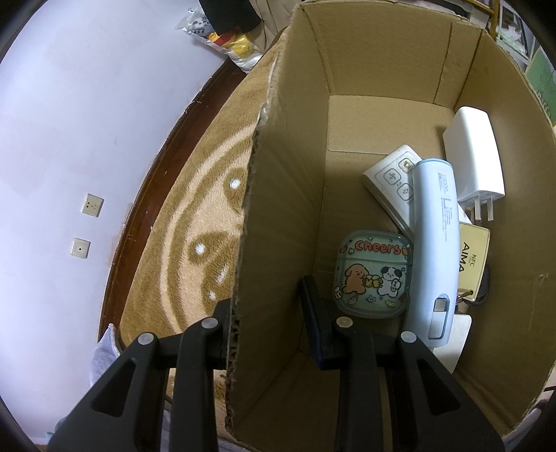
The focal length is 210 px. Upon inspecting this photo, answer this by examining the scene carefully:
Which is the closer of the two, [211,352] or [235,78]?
[211,352]

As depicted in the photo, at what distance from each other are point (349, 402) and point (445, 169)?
5.04 inches

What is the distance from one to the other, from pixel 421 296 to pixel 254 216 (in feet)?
0.311

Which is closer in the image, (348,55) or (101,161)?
(348,55)

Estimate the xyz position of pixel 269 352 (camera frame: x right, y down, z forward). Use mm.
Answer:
(-3, 58, 87)

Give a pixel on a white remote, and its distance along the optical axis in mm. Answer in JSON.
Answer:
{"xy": [393, 177], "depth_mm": 130}

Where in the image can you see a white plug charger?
(474, 156)

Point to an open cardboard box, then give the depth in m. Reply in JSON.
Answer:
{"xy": [285, 195], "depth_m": 0.091}

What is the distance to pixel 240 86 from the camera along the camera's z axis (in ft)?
0.899

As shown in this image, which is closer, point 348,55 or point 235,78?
point 348,55

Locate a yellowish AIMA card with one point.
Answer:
(472,257)

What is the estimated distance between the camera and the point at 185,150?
945 millimetres

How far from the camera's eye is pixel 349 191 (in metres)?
0.158

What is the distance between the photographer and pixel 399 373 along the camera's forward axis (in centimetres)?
5.2

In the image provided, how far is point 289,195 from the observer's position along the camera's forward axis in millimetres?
95

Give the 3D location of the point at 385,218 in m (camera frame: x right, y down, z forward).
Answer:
(0.081, -0.006, 0.143)

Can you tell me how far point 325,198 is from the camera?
163mm

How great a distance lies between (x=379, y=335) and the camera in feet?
0.233

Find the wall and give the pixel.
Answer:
(70, 139)

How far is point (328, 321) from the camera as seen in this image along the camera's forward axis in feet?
0.263

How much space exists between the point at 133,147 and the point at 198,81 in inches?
17.75

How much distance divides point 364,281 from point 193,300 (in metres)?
0.172
